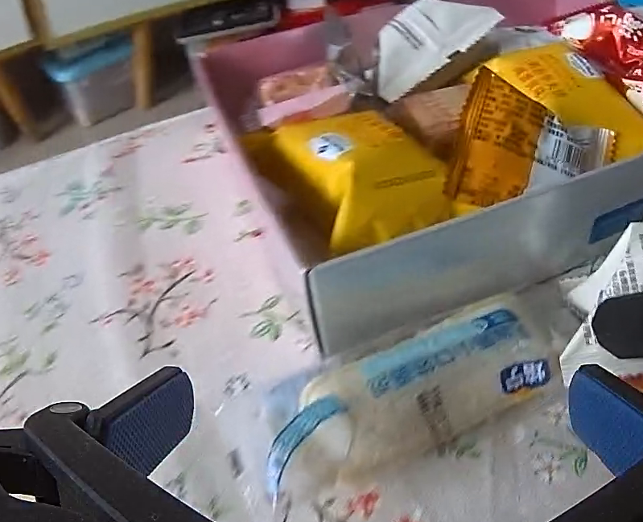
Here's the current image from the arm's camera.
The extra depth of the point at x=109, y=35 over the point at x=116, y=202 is 712 mm.
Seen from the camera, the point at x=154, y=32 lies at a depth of 1049 mm.
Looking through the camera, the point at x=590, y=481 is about 162 mm away.
